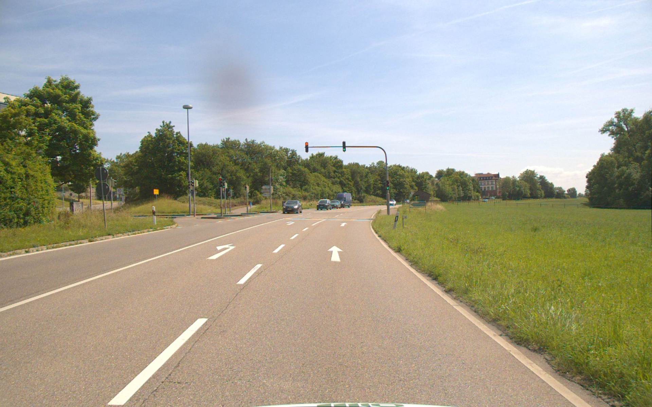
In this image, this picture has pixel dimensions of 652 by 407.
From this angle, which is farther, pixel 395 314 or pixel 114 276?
pixel 114 276

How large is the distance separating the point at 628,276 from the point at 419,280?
380 cm

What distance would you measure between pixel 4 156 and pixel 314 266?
2205cm

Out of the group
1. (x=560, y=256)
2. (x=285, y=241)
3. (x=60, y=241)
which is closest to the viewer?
(x=560, y=256)

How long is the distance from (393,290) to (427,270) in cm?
282

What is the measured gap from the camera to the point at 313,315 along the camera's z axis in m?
7.43

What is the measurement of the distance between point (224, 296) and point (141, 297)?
4.26 feet

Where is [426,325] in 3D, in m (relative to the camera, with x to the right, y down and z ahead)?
(1.21, 1.52, 6.98)

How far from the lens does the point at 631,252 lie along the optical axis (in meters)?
13.5

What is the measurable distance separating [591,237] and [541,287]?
11.2 metres

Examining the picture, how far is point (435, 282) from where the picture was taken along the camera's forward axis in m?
10.8

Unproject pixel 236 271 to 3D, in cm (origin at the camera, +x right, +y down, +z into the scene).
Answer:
(-207, 148, 1194)

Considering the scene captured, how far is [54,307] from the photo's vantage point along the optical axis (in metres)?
7.78

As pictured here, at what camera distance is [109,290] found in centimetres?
927

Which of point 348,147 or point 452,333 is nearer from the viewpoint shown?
point 452,333

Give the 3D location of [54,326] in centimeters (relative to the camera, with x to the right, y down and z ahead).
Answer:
(-337, 147, 668)

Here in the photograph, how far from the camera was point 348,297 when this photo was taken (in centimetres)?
888

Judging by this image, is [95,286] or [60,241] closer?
[95,286]

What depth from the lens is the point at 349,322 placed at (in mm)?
7066

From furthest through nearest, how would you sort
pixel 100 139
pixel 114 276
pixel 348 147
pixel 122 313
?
1. pixel 348 147
2. pixel 100 139
3. pixel 114 276
4. pixel 122 313

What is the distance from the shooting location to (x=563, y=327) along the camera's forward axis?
5995 mm

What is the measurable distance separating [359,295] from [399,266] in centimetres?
434

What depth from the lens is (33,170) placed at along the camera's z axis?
98.0 ft
